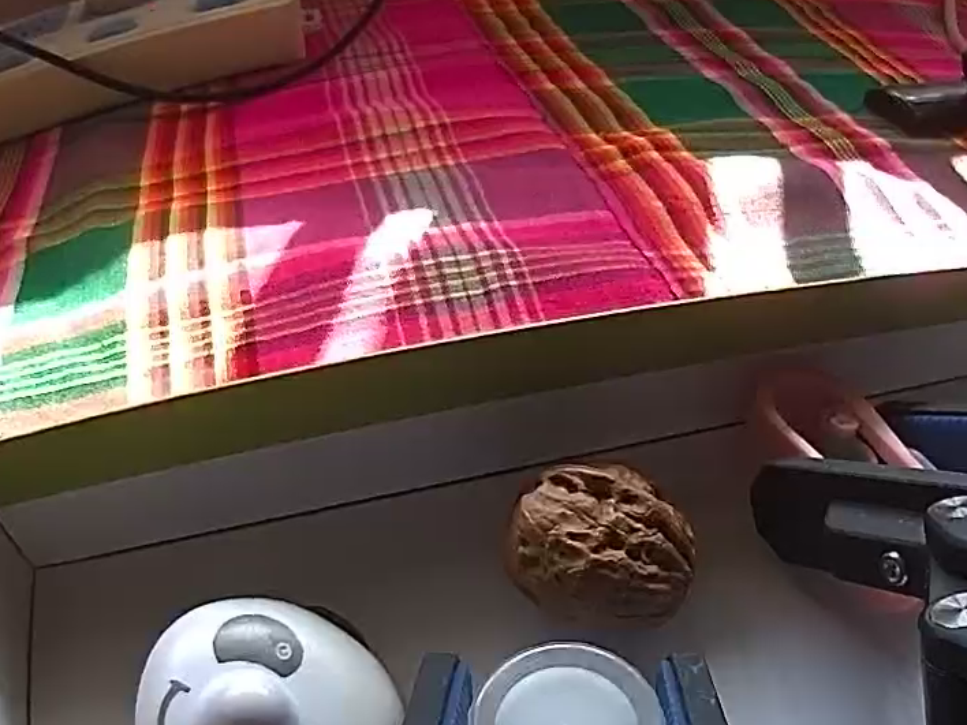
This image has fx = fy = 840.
Q: With focus locked on the panda-faced toy at (253, 692), does the power strip at (215, 21) sit in front of the focus or behind the focus?
[A] in front of the focus
[B] behind the focus
A: B
Q: If you nudge a selection box from the walnut at (594, 538) to the panda-faced toy at (253, 692) on this image using arrow keys, do you press right or left?
[A] left
[B] right
A: A
Q: Pulled directly away from the camera, would the panda-faced toy at (253, 692) lead the way ahead of the power strip at (215, 21)?
[A] no
[B] yes
A: A
Q: If a robot correctly reported which side of the walnut at (594, 538) the power strip at (215, 21) is on, what did it report, right or left?
[A] right
[B] left
A: B
Q: Between saying the panda-faced toy at (253, 692) is on the photo's right and saying it is on the photo's left, which is accurate, the first or the second?
[A] the first
[B] the second
A: B
